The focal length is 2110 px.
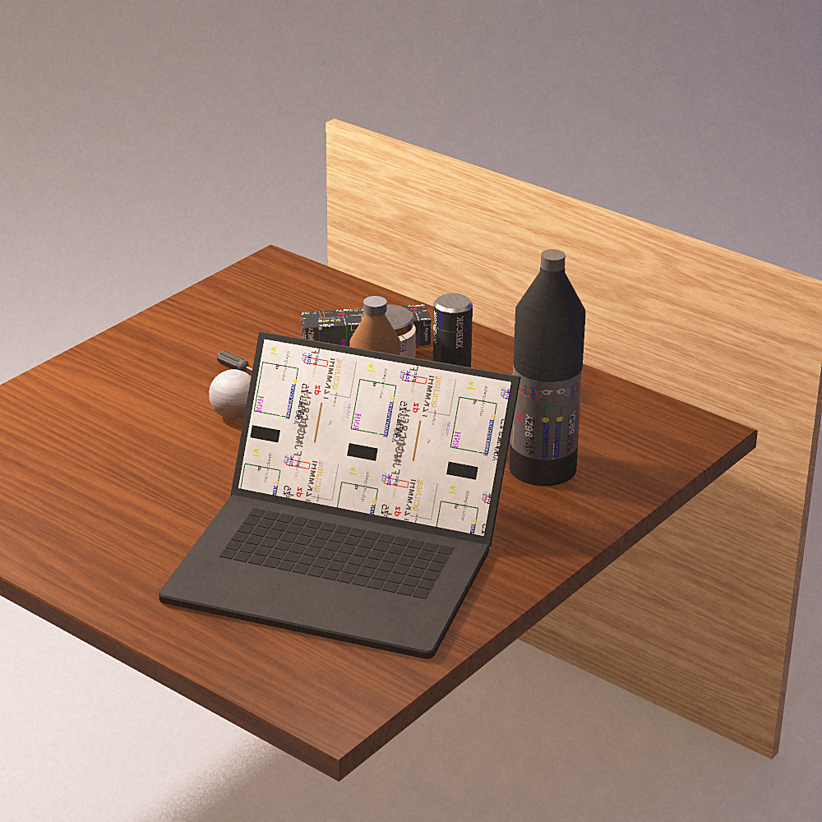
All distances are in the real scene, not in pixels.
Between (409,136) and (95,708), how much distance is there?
232.8 cm

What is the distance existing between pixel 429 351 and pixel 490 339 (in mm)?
95

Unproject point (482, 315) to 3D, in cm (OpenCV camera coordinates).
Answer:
(11.2, -14.9, 328.4)

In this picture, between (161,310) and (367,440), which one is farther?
(161,310)

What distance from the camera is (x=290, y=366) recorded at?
265.4cm

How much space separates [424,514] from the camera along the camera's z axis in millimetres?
2601

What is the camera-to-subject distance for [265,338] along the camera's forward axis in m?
2.66

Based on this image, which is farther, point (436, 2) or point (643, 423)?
point (436, 2)

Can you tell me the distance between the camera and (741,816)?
3.17 m

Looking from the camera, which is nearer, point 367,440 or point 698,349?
point 367,440

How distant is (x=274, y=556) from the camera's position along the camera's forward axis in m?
2.55

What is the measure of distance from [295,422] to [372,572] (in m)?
0.24

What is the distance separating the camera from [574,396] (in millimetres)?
2663

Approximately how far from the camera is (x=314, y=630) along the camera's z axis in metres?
2.43

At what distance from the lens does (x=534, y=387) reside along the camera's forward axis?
2643 mm

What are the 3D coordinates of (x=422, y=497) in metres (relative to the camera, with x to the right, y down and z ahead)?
(0.014, 0.107, 2.602)

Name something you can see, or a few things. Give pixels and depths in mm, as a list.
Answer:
- laptop (355, 496): 2625 mm
- screwdriver (233, 361): 2955 mm

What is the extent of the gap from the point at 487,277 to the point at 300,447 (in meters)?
0.70
